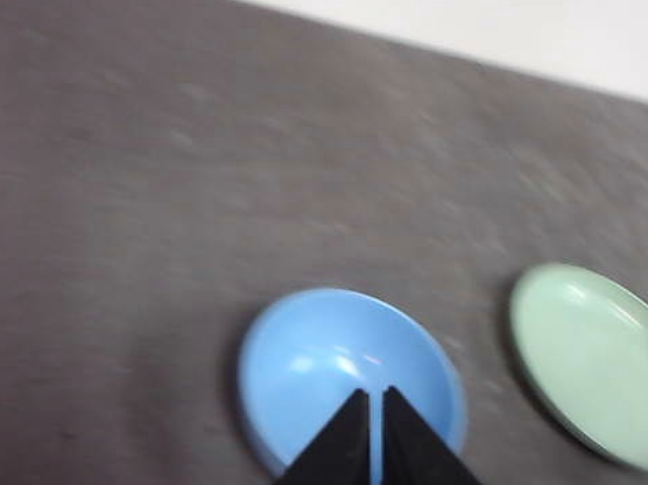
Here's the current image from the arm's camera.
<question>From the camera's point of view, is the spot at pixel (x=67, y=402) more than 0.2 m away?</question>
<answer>Yes</answer>
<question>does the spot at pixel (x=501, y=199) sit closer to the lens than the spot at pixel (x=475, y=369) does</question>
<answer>No</answer>
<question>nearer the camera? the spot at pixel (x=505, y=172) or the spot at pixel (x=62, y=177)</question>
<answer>Comparing how far the spot at pixel (x=505, y=172) and the spot at pixel (x=62, y=177) are from the camera, the nearer is the spot at pixel (x=62, y=177).</answer>
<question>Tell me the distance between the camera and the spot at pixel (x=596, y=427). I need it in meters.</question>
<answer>Measured from the camera, the spot at pixel (x=596, y=427) is 0.469 m away.</answer>
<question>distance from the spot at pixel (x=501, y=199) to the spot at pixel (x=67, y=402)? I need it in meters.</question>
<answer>Between the spot at pixel (x=501, y=199) and the spot at pixel (x=67, y=402), the distance is 0.462 m.</answer>
